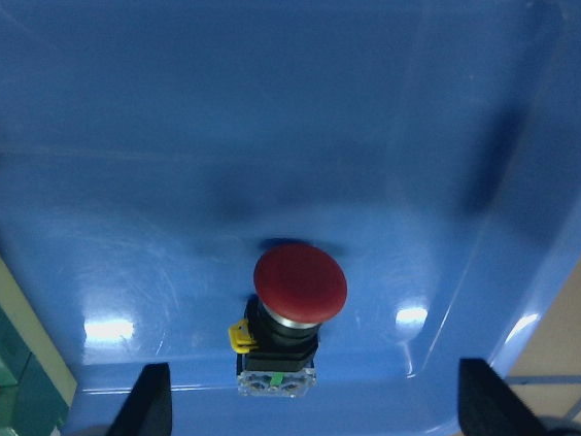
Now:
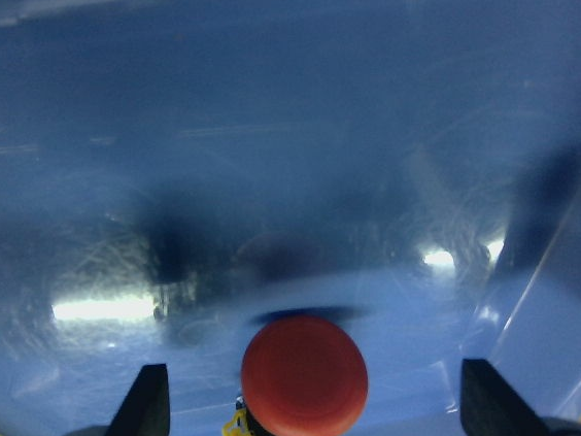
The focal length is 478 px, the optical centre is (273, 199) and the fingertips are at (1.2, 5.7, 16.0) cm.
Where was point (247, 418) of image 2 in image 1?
[249, 325]
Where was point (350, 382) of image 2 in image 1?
[335, 288]
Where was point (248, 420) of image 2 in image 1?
[249, 325]
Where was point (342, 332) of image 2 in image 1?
[332, 259]
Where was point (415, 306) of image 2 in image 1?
[387, 254]
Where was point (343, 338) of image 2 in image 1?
[332, 262]
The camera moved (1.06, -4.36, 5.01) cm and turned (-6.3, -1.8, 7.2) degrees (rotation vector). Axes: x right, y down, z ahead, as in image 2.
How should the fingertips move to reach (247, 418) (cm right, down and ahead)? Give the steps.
Same point in image 1: (249, 325)
Lens distortion: small
Corrected for the turn = (249, 325) rotated by (6.3, 1.8, -7.2) degrees = (277, 271)
Parallax in y = 271 − 418 = -147 px
Pixels from centre = 271 − 199 = 72 px
Depth = (focal length × move down − pixels from centre × move ahead) / parallax = (478 × (-4.36) − 72 × 5.01) / (-147) = (-2084.08 − 360.72) / (-147) = -2444.8 / (-147) = 16.6 cm
Right of the camera = (x − centre x) × depth / focal length = (247 − 273) × 16.6 / 478 = -0.9 cm
Down from the camera = (y − centre y) × depth / focal length = (418 − 199) × 16.6 / 478 = 7.6 cm
Offset = (right, down, depth) − fingertips = (-0.9, 7.6, 16.6) − (1.2, 5.7, 16.0) = (-2.1, 1.9, 0.6) cm
Between the fingers? no
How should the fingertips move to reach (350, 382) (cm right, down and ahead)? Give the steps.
Same point in image 1: (335, 288)
Lens distortion: small
Corrected for the turn = (335, 288) rotated by (6.3, 1.8, -7.2) degrees = (357, 226)
Parallax in y = 226 − 382 = -156 px
Pixels from centre = 226 − 199 = 27 px
Depth = (focal length × move down − pixels from centre × move ahead) / parallax = (478 × (-4.36) − 27 × 5.01) / (-156) = (-2084.08 − 135.27) / (-156) = -2219.35 / (-156) = 14.2 cm
Right of the camera = (x − centre x) × depth / focal length = (350 − 273) × 14.2 / 478 = 2.3 cm
Down from the camera = (y − centre y) × depth / focal length = (382 − 199) × 14.2 / 478 = 5.4 cm
Offset = (right, down, depth) − fingertips = (2.3, 5.4, 14.2) − (1.2, 5.7, 16.0) = (1.1, -0.3, -1.8) cm
Between the fingers? yes
